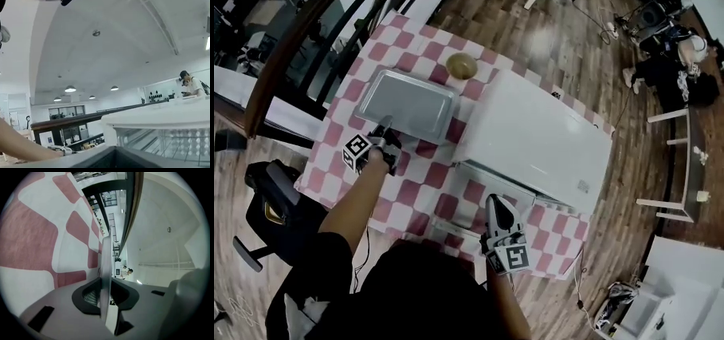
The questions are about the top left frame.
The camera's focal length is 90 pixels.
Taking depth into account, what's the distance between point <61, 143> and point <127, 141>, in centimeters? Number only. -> 69.2
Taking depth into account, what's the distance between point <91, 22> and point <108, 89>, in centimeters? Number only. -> 451.8
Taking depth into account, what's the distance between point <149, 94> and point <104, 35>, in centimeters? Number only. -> 428.8
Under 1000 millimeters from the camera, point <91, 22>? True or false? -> false
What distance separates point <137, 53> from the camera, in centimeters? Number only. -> 458.6
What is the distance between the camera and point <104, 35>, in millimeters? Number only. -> 3320
